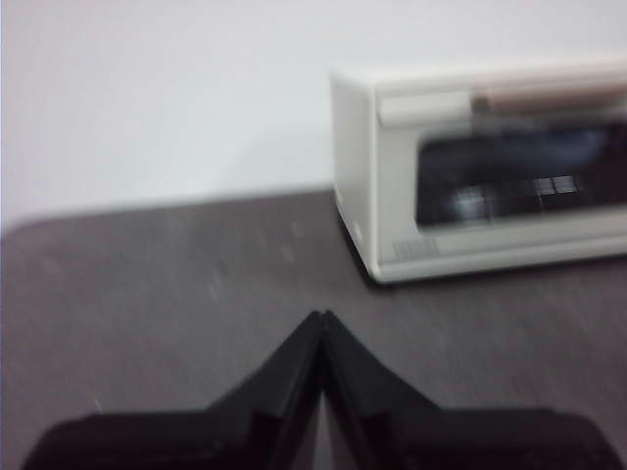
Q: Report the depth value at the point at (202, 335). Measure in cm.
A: Roughly 39.1 cm.
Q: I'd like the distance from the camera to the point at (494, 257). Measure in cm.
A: Roughly 41.8 cm.
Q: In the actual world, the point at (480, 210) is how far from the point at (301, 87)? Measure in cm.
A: Roughly 39.6 cm.
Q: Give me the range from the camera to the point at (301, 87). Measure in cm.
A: Roughly 68.8 cm.
